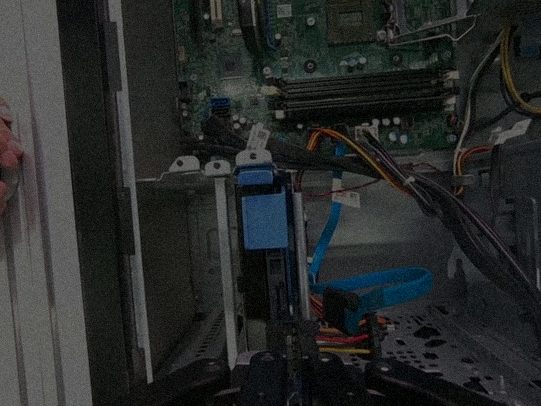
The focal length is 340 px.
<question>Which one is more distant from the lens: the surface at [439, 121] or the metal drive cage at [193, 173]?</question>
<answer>surface at [439, 121]</answer>
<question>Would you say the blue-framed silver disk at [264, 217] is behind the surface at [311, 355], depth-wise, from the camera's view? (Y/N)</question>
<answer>Y</answer>
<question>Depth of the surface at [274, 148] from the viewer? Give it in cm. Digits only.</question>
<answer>23.4</answer>
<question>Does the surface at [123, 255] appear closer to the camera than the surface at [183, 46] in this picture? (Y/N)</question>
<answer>Y</answer>
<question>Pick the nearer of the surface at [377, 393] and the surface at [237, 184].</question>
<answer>surface at [377, 393]</answer>
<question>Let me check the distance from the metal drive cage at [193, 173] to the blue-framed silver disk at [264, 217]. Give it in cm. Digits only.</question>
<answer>4.5</answer>
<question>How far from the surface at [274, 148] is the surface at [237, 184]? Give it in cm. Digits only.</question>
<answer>7.6</answer>
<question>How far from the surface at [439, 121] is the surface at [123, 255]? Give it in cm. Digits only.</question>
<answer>27.5</answer>
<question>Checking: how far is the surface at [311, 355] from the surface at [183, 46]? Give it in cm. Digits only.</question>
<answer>28.4</answer>
